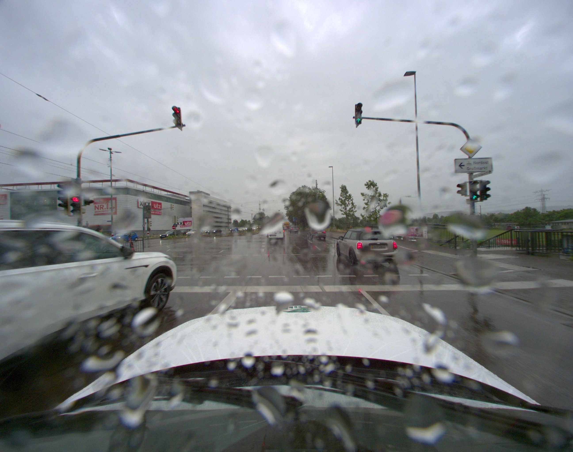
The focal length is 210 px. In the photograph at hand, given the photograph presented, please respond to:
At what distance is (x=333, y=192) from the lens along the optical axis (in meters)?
40.3

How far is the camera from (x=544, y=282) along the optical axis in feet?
17.0

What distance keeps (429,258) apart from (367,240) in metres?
3.77

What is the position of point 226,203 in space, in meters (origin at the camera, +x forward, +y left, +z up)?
(34.24, 10.23, 3.38)

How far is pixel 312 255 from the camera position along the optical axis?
11184 mm

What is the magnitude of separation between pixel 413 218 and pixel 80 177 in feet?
45.4

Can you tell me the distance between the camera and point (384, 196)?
25.8 metres

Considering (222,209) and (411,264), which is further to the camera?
(222,209)

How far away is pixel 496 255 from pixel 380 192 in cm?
1688

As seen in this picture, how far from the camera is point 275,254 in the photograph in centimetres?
1976

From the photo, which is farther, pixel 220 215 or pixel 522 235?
pixel 220 215

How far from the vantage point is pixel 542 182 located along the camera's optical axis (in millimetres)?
7896

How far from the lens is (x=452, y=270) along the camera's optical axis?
6.88 metres

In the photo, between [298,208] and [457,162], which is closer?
[457,162]

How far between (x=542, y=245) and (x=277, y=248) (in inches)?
635

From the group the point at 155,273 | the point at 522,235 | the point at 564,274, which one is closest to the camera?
the point at 155,273

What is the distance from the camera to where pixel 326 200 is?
49418mm

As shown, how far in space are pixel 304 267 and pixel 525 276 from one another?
6.25 metres

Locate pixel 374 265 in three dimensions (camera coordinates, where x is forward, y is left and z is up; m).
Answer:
(7.33, -2.87, -1.38)

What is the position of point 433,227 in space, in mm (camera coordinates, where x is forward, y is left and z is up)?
(13789, -9177, -178)

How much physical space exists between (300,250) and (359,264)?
629 centimetres

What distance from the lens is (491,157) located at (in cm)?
893

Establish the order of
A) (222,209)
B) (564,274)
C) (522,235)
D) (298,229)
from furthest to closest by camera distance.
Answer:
(298,229) > (222,209) > (522,235) > (564,274)
